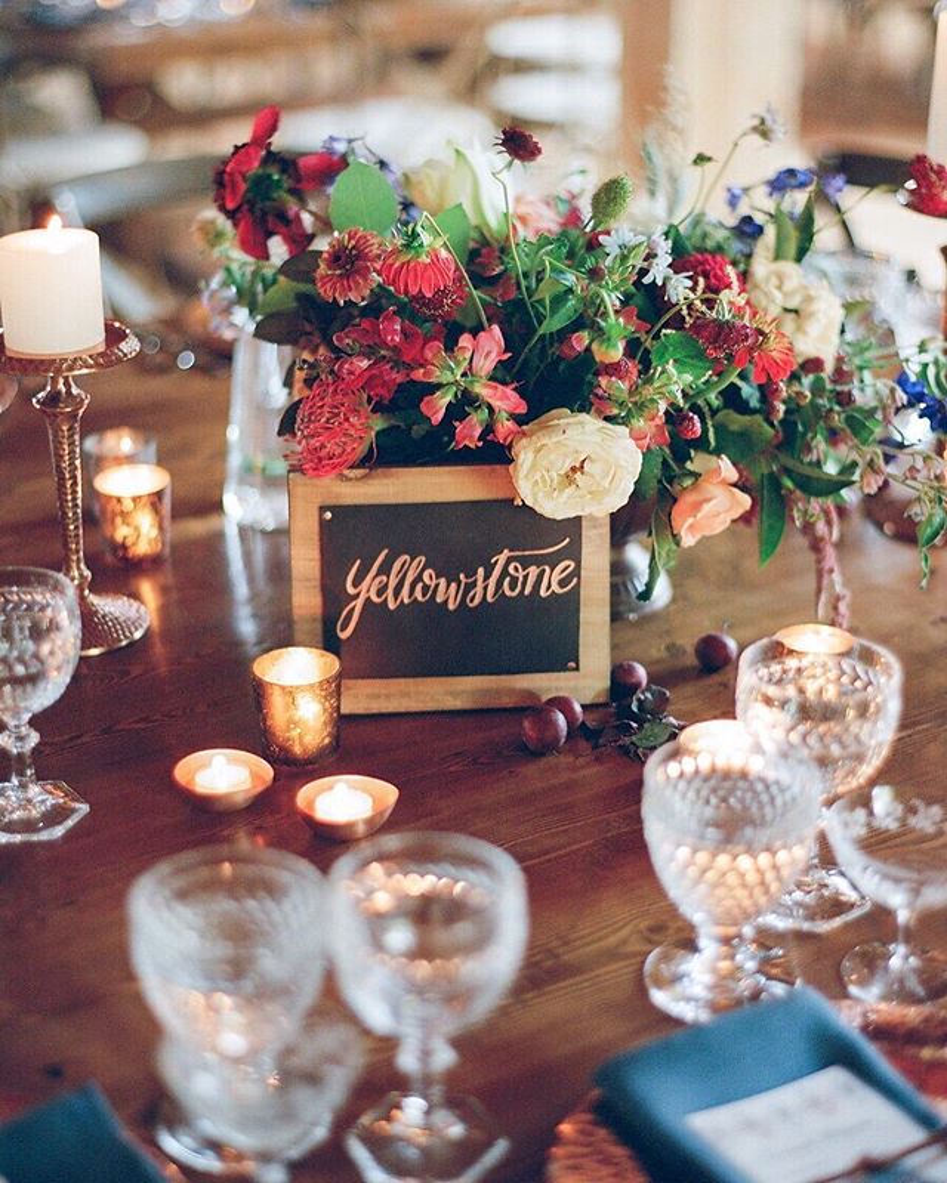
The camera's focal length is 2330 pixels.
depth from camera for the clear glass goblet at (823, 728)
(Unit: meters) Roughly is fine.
1.1 m
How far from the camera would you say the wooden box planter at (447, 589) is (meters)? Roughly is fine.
1.3 m
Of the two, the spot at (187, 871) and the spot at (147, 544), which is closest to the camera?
the spot at (187, 871)
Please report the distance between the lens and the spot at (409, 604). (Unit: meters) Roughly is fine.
1.3 m
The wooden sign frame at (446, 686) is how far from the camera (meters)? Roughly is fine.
1.3 m
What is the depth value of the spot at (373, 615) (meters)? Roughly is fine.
1.3 m
